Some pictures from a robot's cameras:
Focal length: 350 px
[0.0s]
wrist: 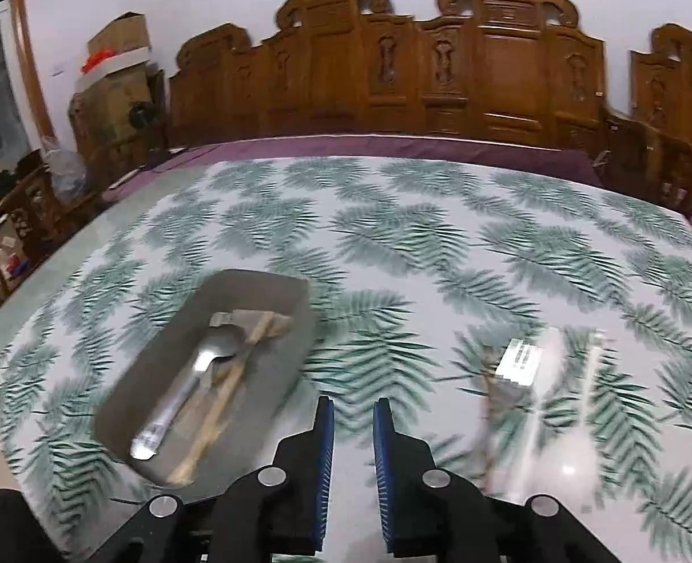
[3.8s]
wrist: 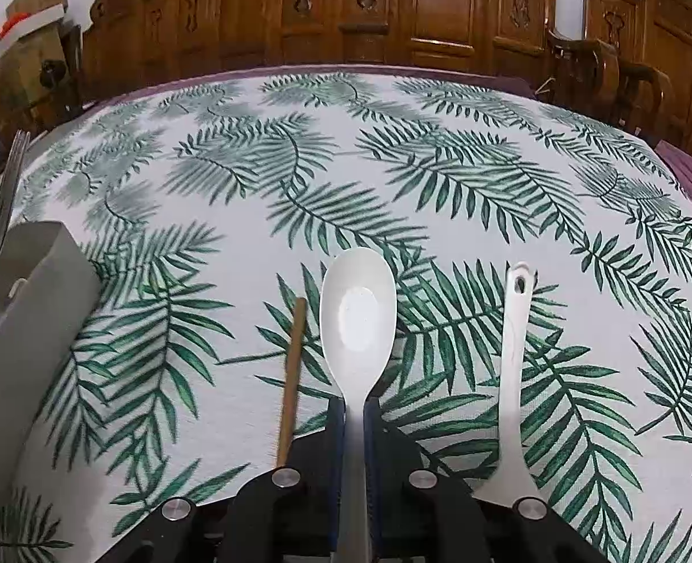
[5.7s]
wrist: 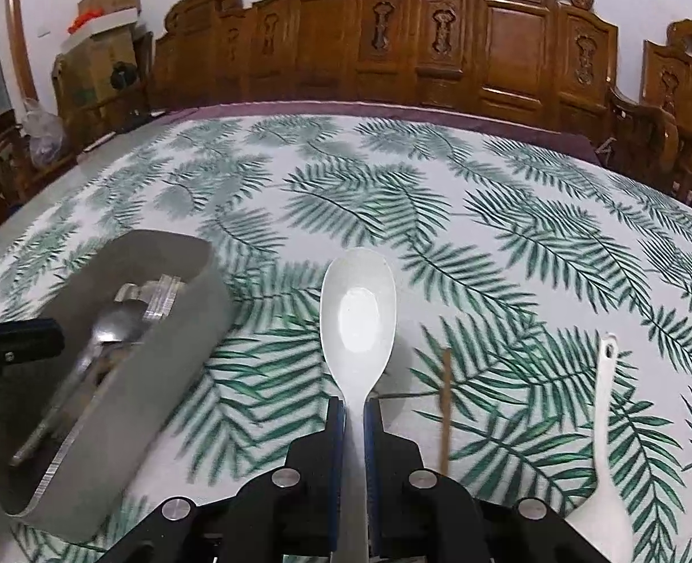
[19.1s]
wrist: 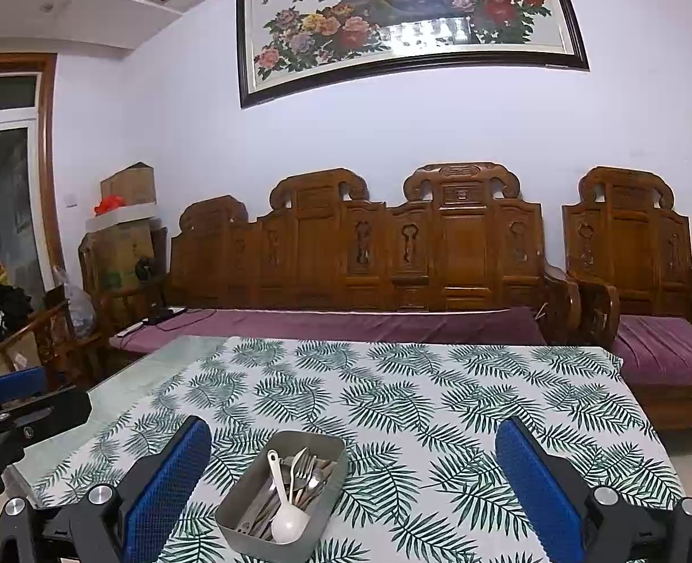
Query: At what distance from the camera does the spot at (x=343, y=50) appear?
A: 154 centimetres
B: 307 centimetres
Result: A
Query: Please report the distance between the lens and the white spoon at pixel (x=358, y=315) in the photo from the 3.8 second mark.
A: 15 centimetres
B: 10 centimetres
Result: A
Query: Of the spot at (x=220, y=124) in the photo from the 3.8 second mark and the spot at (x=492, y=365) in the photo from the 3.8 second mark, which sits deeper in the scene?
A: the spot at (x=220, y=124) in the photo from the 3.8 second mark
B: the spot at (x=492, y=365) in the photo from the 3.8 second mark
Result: A
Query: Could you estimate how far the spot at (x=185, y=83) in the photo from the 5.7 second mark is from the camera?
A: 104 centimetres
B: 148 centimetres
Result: B
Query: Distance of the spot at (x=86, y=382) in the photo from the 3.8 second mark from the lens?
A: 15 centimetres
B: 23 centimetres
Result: A
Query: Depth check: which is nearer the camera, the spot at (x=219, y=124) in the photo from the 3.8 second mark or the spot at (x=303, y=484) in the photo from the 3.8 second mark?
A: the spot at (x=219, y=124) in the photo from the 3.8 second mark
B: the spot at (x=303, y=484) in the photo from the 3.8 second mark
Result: B
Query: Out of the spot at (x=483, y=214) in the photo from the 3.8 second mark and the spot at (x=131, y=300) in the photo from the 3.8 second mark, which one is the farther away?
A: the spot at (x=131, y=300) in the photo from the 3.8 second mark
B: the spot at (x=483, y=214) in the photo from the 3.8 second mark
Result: B
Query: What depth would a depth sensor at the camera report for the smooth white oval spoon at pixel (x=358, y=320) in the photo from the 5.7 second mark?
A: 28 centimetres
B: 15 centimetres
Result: B
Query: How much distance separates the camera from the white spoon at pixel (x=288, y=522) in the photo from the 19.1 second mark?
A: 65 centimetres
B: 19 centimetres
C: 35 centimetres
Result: C
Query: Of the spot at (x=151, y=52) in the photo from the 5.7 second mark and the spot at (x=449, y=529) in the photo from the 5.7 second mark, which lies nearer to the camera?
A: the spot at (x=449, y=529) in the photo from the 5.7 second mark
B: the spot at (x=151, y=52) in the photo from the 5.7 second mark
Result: A
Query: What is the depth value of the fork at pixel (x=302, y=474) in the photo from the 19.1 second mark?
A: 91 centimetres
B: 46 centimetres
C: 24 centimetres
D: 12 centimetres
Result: B
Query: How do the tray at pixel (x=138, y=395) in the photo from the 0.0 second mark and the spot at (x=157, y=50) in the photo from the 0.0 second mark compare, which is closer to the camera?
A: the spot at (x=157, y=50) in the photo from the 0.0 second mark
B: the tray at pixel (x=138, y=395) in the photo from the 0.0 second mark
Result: B
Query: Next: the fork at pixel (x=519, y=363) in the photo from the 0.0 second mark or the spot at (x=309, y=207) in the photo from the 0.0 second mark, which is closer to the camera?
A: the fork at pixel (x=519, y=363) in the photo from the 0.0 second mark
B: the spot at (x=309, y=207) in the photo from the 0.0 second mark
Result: A
